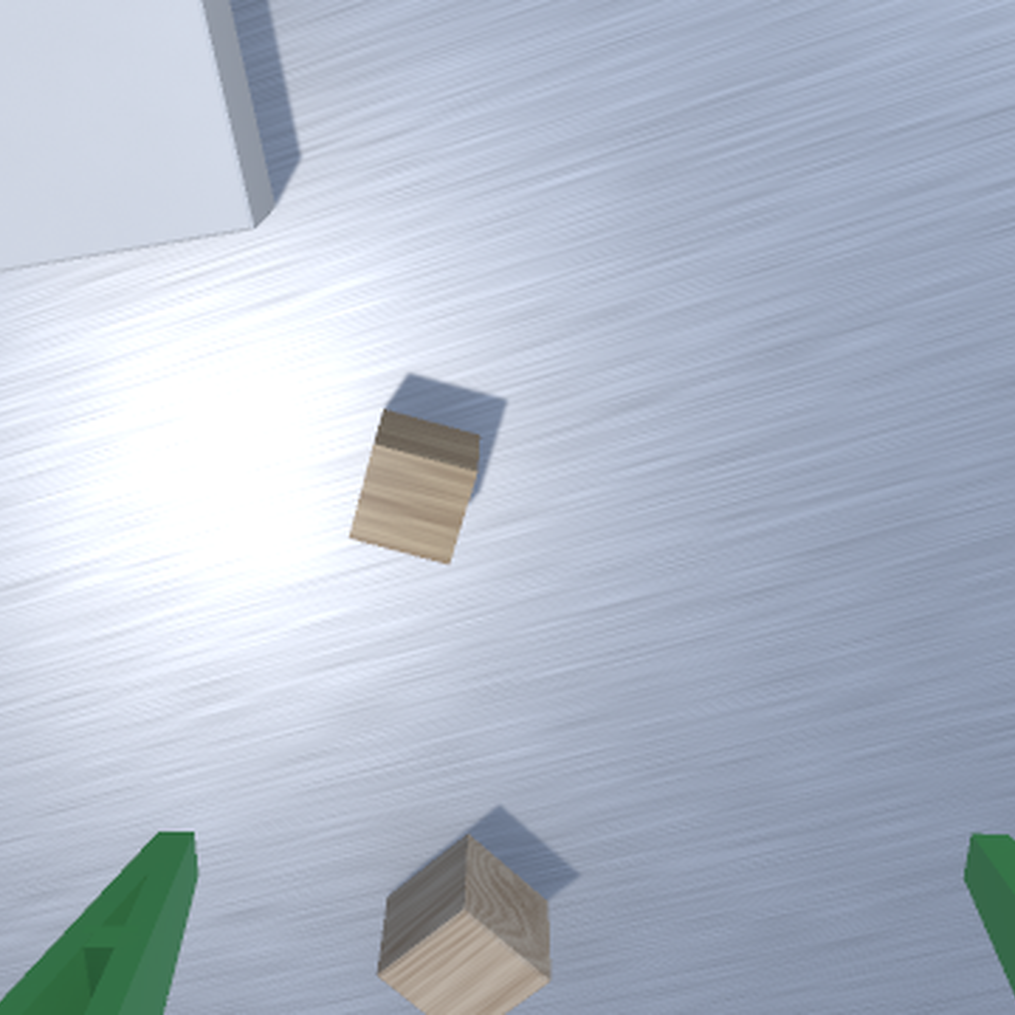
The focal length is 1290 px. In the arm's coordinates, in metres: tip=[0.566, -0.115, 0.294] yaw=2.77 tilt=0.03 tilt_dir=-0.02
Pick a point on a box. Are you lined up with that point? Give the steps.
Box: at (85, 125)
Going straight down, the gripper lands at: (540, 315)
Offset right in the picture: about -0.100 m
Offset up in the picture: about 0.049 m
Picture right, in the arm's axes = (cos(yaw), sin(yaw)) = (cos(2.77), sin(2.77)) = (-0.932, 0.363)
Picture up, in the arm's axes = (-sin(yaw), cos(yaw)) = (-0.363, -0.932)
Move = offset right * picture right + offset up * picture up = -0.100 * (-0.932, 0.363) + 0.049 * (-0.363, -0.932) = (0.075, -0.082) m
Goal = tip + move = (0.566, -0.115) + (0.075, -0.082) = (0.641, -0.197) m
Distance to move = sqrt(0.075^2 + (-0.082)^2) = 0.111 m
Lined up (within 0.02 m)? 0.111 >= 0.02, so no
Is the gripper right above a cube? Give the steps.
Cube: at (415, 486)
Going straight down, the gripper lands at: (540, 315)
Offset right in the picture: about -0.029 m
Offset up in the picture: about -0.035 m
Picture right, in the arm's axes = (cos(yaw), sin(yaw)) = (cos(2.77), sin(2.77)) = (-0.932, 0.363)
Picture up, in the arm's axes = (-sin(yaw), cos(yaw)) = (-0.363, -0.932)
Move = offset right * picture right + offset up * picture up = -0.029 * (-0.932, 0.363) + (-0.035) * (-0.363, -0.932) = (0.040, 0.022) m
Goal = tip + move = (0.566, -0.115) + (0.040, 0.022) = (0.606, -0.093) m
Distance to move = sqrt(0.040^2 + 0.022^2) = 0.046 m
Lined up (within 0.02 m)? 0.046 >= 0.02, so no
